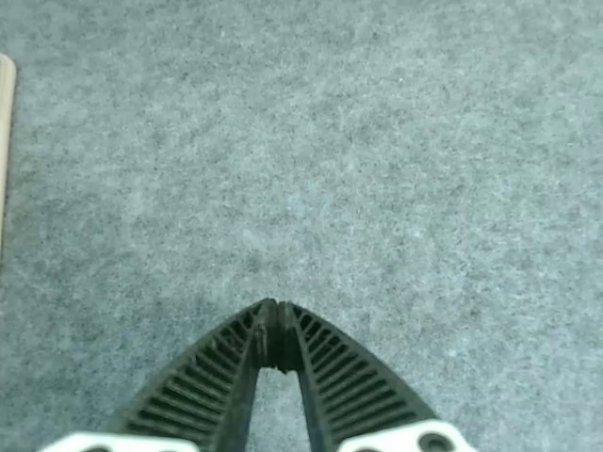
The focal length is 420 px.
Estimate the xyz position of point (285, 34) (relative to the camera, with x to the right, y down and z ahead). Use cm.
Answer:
(-1.2, -10.3, 22.9)

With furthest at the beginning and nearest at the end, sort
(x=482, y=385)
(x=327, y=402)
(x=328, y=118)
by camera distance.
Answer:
(x=328, y=118) → (x=482, y=385) → (x=327, y=402)

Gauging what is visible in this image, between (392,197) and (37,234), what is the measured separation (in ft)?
0.518

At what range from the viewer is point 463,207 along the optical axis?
0.187 metres

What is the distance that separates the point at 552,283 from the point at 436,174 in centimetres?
6.5

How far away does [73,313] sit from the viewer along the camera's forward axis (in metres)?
0.174

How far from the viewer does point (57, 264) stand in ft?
0.599

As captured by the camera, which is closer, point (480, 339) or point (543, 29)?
point (480, 339)

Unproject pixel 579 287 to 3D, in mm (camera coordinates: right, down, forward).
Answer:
(109, 25, 170)

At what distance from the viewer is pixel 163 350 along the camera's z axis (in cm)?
16.6

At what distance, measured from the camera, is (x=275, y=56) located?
0.223m

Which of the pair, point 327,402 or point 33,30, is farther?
point 33,30

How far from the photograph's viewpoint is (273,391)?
162mm

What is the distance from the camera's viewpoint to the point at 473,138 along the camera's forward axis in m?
0.200

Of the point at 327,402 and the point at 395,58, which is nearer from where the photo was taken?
the point at 327,402

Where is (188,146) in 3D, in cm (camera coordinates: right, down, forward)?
(-5.6, -3.8, 20.1)

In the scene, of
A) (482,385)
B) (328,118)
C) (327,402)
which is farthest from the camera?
(328,118)

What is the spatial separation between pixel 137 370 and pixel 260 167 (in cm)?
9.9

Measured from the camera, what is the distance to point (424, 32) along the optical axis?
225 millimetres

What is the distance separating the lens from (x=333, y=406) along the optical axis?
86mm

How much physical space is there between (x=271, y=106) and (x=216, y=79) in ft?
0.112

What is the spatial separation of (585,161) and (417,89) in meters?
0.083
